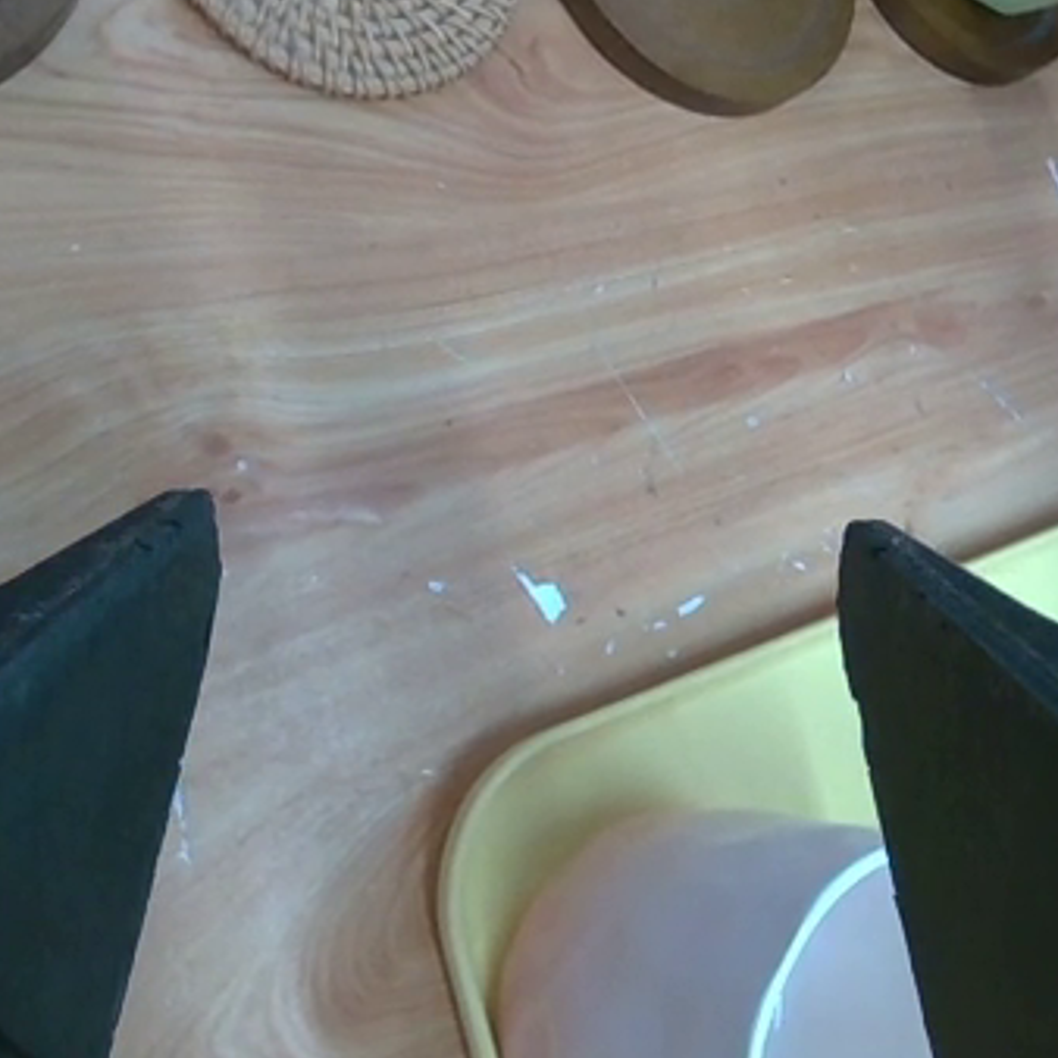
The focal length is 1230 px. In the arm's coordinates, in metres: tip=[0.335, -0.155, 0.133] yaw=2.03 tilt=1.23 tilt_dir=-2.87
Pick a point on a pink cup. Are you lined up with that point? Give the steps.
Pink cup: at (671, 981)
Where the gripper would land if lowered straight down: (248, 623)
Error right in the picture ≈ 0.061 m
Error up in the picture ≈ -0.061 m
Picture right, in the arm's axes = (cos(yaw), sin(yaw)) = (cos(2.03), sin(2.03)) = (-0.443, 0.896)
Picture up, in the arm's axes = (-sin(yaw), cos(yaw)) = (-0.896, -0.443)
Move = error right × picture right + error up × picture up = 0.061 × (-0.443, 0.896) + (-0.061) × (-0.896, -0.443) = (0.028, 0.082) m
Goal = tip + move = (0.335, -0.155) + (0.028, 0.082) = (0.363, -0.073) m
Distance to move = √(0.028² + 0.082²) = 0.087 m
Lined up (within 0.02 m)? 0.087 ≥ 0.02, so no
